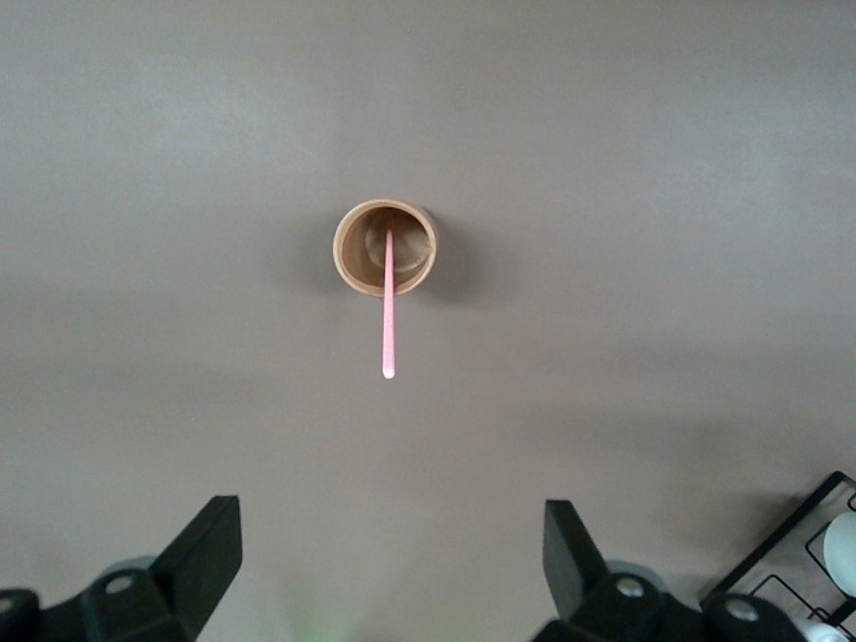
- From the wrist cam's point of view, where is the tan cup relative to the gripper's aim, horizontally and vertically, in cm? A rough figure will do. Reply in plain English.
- Aligning the claw with the tan cup in the gripper's own frame takes 5 centimeters to the left and 9 centimeters up.
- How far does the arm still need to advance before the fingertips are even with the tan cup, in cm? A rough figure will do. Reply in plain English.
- Along where the gripper points, the separation between its tips and the tan cup is 37 centimeters.
